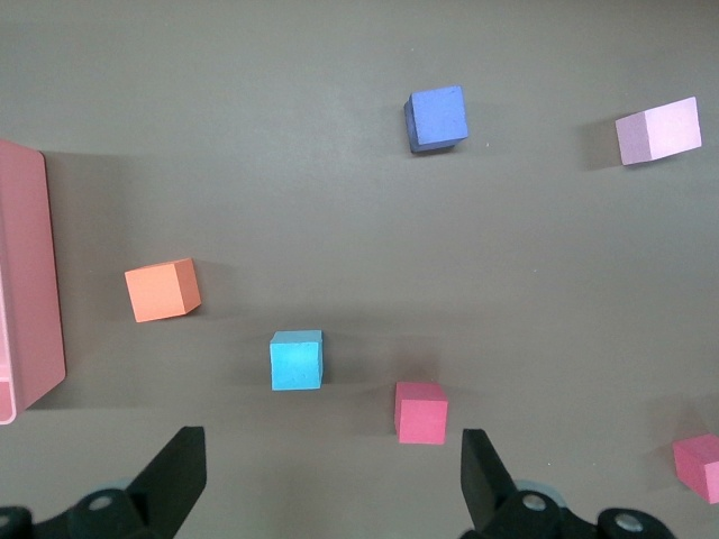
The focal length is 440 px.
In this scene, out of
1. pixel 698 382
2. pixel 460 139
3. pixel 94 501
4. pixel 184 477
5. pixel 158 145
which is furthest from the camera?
pixel 698 382

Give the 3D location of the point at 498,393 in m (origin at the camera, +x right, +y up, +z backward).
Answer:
(0.190, -0.168, -0.610)

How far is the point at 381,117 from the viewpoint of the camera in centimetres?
55.1

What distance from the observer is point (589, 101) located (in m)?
0.557

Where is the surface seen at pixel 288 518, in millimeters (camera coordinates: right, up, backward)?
(-108, -353, -626)

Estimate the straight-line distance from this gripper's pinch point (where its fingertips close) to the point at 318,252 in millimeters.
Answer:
421

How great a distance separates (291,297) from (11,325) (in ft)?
1.019

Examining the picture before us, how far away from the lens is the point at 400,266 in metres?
0.579

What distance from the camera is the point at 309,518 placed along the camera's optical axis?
0.627 m

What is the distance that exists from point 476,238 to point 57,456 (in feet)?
2.127

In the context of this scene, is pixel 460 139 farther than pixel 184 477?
Yes

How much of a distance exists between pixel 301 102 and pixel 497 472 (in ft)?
1.693

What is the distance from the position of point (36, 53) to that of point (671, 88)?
796 millimetres

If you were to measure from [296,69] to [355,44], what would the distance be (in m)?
0.080

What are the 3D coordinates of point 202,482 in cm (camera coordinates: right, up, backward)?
(-5.8, -7.5, -15.6)

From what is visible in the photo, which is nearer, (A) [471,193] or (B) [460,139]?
(B) [460,139]

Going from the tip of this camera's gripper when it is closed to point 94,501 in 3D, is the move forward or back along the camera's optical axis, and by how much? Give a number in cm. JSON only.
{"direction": "back", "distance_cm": 6.2}

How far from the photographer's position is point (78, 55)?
52.6cm

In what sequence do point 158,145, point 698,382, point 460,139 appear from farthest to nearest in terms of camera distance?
point 698,382 → point 158,145 → point 460,139

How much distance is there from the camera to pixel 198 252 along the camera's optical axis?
1.857 ft

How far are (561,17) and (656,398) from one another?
53.6 cm

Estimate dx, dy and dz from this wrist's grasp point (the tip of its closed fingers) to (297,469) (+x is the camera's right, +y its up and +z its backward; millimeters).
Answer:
(-83, -216, -451)

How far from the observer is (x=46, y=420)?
591 millimetres

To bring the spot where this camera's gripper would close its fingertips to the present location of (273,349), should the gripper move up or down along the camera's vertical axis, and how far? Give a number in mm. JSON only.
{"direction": "down", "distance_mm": 29}

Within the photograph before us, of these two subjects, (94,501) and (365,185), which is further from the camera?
(365,185)

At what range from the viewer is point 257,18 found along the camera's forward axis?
528 millimetres

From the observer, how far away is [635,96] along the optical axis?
55.8 centimetres
